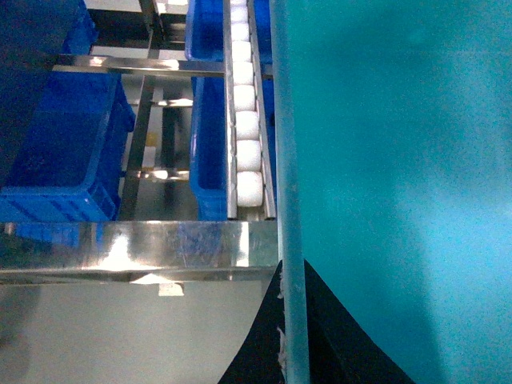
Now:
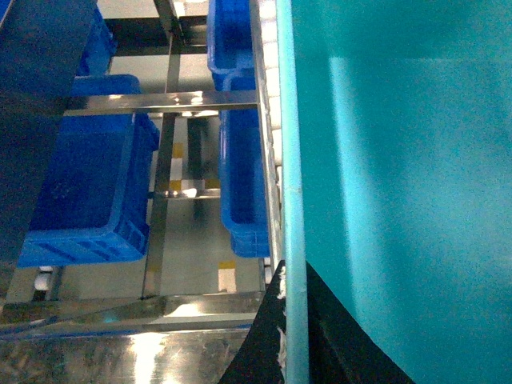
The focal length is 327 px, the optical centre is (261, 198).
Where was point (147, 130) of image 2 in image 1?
[124, 110]
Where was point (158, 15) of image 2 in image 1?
[140, 10]
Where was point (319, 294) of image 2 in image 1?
on the gripper
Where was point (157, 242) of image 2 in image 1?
[127, 215]
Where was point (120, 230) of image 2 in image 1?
[93, 192]
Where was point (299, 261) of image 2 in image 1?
moved
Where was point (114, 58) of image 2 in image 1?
[94, 47]
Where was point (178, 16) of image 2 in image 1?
[159, 12]
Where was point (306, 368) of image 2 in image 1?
on the gripper
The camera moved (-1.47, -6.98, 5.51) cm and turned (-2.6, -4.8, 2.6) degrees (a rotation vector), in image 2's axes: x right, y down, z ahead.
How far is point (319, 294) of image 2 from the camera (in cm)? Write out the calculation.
Match in image 1: it moves with the camera, so can't triangulate
Depth ≈ 7.8 cm
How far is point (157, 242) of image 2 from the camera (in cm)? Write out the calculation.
Match in image 1: (127, 215)
Lens distortion: small
Corrected for the turn = (127, 215) rotated by (2.6, 4.8, -2.6) degrees = (159, 205)
Shift in y = 205 - 242 = -37 px
Pixels from centre = 205 - 198 = 7 px
Depth = (focal length · move down - pixels from centre · move ahead) / shift = (327 · (-6.98) - 7 · 5.51) / (-37) = (-2282.46 - 38.57) / (-37) = -2321.03 / (-37) = 62.7 cm
